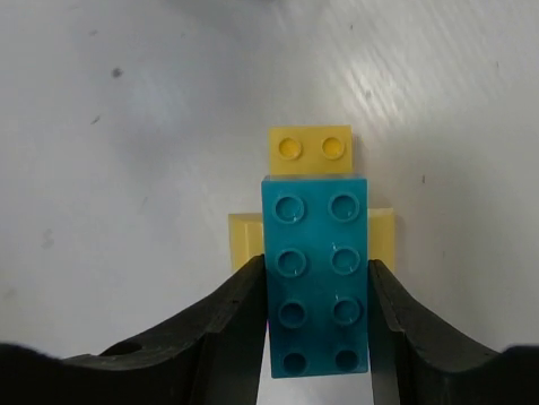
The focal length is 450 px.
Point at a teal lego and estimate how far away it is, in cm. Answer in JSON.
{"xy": [314, 215], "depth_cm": 12.9}
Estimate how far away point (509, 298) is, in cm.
19.5
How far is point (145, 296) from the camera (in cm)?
21.8
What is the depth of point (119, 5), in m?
0.198
